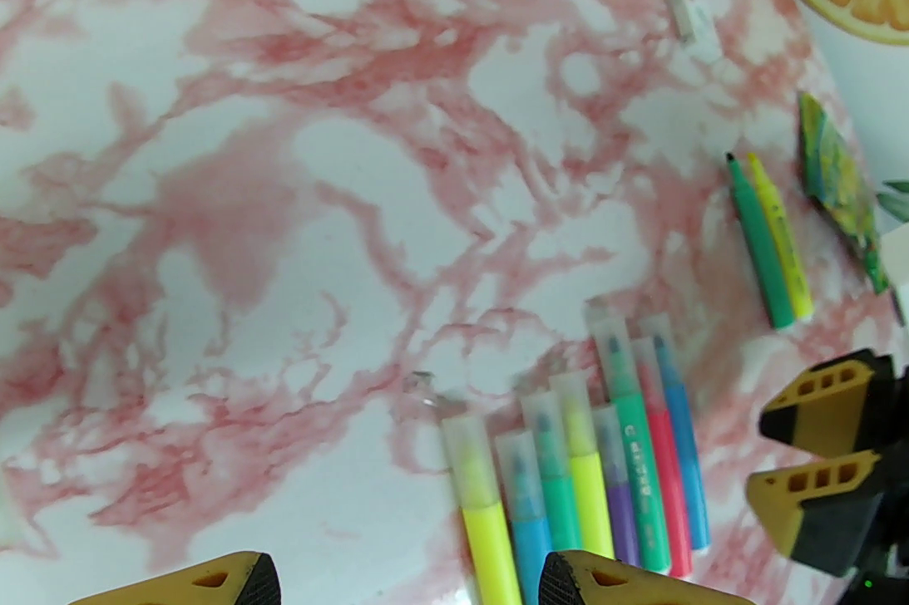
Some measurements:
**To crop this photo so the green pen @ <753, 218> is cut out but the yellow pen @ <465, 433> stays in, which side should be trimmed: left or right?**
right

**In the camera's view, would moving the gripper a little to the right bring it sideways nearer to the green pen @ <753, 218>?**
yes

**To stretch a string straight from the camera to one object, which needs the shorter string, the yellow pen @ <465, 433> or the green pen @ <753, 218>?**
the yellow pen

